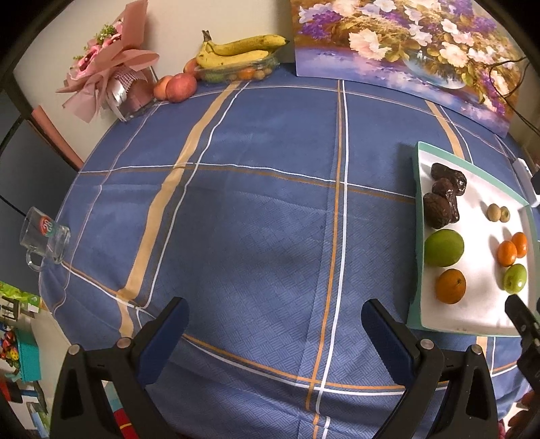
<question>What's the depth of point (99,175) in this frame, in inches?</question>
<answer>It's roughly 12.5 in from the lens.</answer>
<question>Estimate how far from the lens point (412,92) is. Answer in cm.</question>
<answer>It's 28.5 cm away.</answer>
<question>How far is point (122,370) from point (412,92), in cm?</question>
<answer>Roughly 55.2 cm in a straight line.</answer>
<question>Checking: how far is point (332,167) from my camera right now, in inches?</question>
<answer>9.2 in from the camera.</answer>
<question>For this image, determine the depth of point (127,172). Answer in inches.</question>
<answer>11.5 in or so.</answer>
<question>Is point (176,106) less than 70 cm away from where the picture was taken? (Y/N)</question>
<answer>Y</answer>
